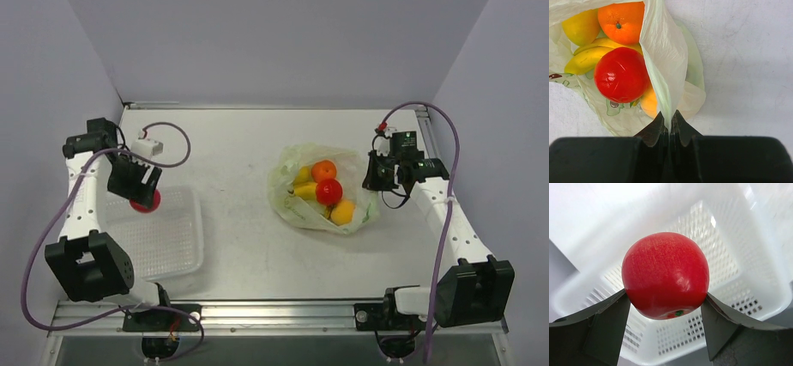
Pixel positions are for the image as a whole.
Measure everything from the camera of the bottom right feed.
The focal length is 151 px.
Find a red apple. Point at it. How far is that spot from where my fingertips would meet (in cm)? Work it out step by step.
Where the fingertips would meet: pixel (665, 293), depth ≈ 14.9 cm
Red apple: pixel (665, 275), depth ≈ 10.0 cm
Ahead = object depth − fingertip depth = 10.0 − 14.9 = -4.9 cm
Right of the fingertips ≈ 0.2 cm
Down from the fingertips ≈ -1.8 cm
Straight-line distance = √(ahead² + right² + down²) = √((-4.9)² + 0.2² + (-1.8)²) = 5.2 cm
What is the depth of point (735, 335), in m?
0.068
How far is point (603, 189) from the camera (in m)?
0.247
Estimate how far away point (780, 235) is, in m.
0.294
